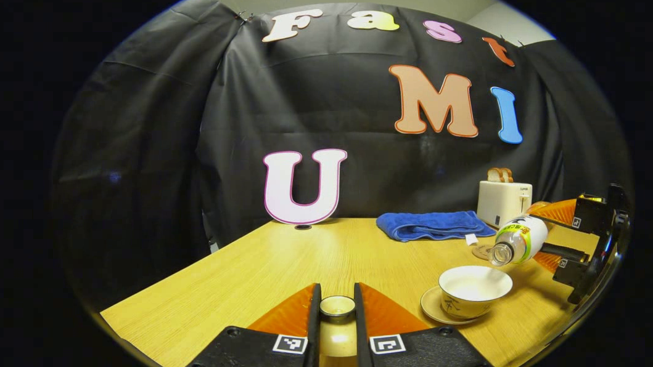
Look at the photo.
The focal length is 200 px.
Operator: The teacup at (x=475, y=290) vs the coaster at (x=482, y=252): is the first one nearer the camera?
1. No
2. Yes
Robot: 2
